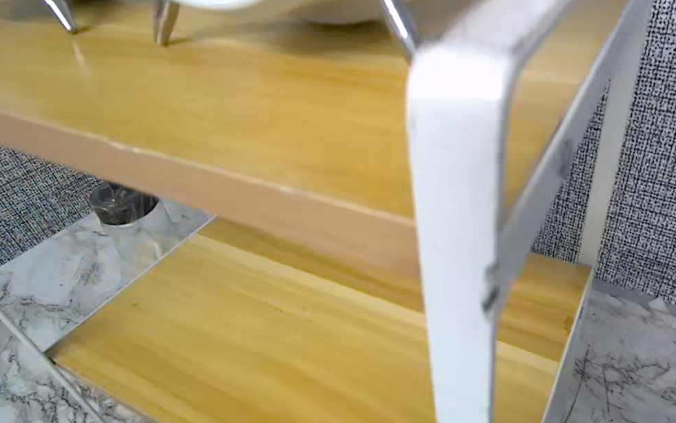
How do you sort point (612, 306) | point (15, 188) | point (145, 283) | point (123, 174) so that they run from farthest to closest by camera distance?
1. point (15, 188)
2. point (612, 306)
3. point (145, 283)
4. point (123, 174)

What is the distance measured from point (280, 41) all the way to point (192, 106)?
0.04 m

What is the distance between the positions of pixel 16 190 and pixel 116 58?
29.65 inches

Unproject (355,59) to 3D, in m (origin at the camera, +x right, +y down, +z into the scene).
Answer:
(0.006, -0.036, 0.126)

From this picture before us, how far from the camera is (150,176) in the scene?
0.362ft

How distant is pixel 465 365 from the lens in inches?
2.87

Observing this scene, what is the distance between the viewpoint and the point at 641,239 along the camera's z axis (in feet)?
1.42

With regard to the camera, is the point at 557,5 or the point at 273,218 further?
the point at 273,218

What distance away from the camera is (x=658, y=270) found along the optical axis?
1.424ft

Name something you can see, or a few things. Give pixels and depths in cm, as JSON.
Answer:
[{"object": "shelf", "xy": [297, 372], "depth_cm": 27.7}]

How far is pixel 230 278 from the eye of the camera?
35.1 cm

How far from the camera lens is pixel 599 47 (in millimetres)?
108

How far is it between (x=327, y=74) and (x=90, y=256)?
2.255ft

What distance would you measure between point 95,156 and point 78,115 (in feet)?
0.04

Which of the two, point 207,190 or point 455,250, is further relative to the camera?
point 207,190

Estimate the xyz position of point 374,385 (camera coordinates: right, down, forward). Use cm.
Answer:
(2.2, 9.2, 25.8)

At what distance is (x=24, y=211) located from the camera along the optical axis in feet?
2.67

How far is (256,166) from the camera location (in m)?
0.09
